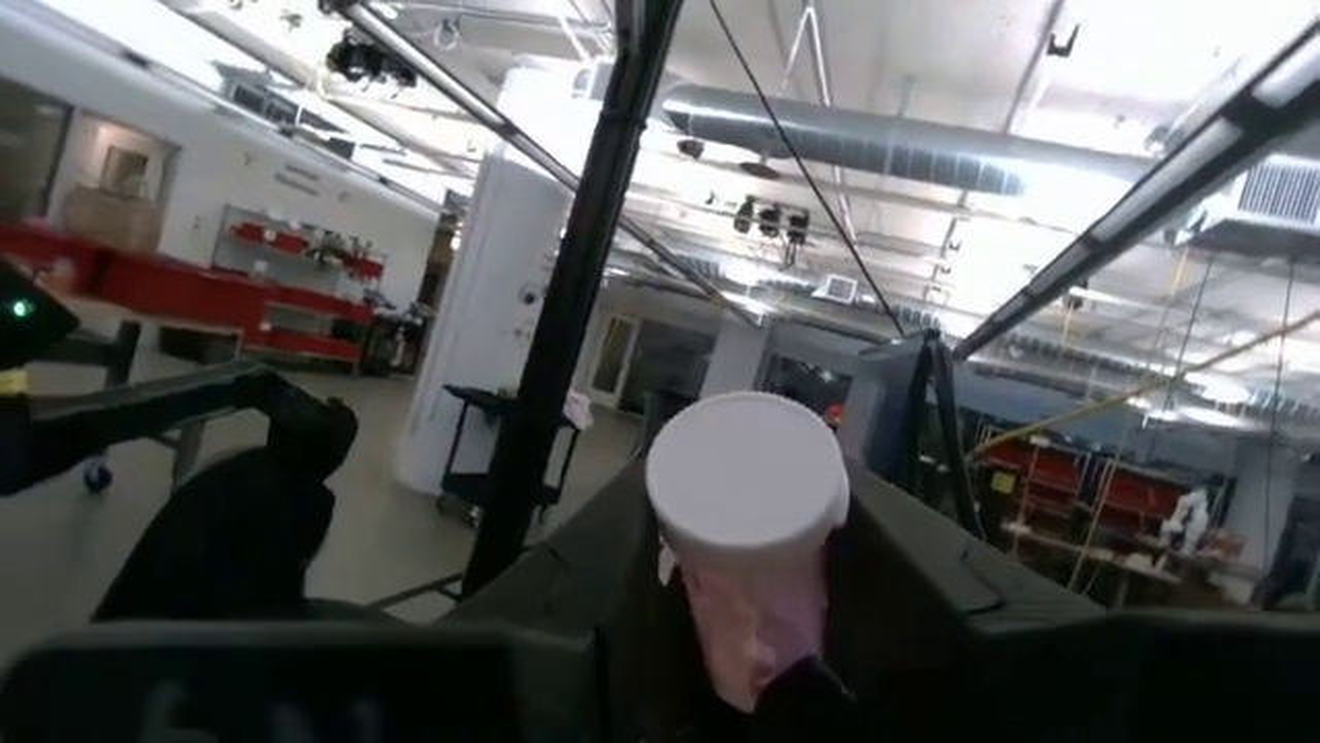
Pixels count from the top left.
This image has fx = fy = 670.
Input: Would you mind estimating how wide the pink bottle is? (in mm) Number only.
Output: 23
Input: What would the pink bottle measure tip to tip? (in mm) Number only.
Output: 40
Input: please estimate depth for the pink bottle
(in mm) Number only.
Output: 88
